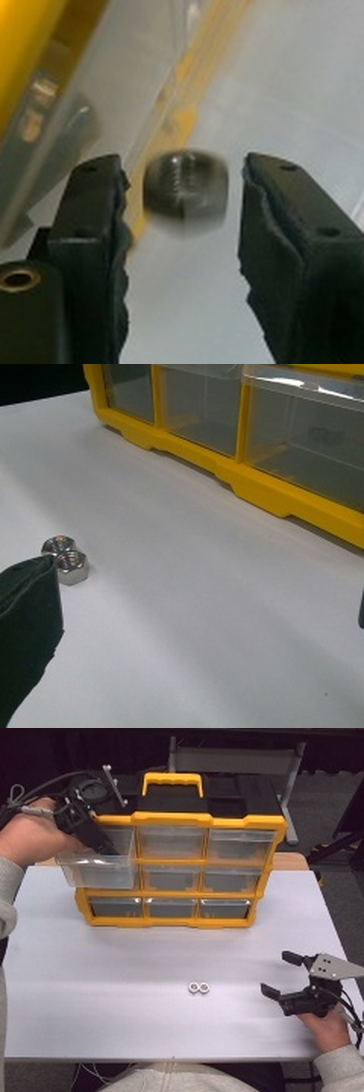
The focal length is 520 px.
Input: Is the point at [141, 298] less than 780 millimetres out from the lens?
Output: Yes
Input: Give the depth of the point at [186, 269] relative to the camera.
Output: 362 millimetres
Input: Estimate the distance that separates the point at [141, 298] and the point at [236, 307].
Output: 67 millimetres
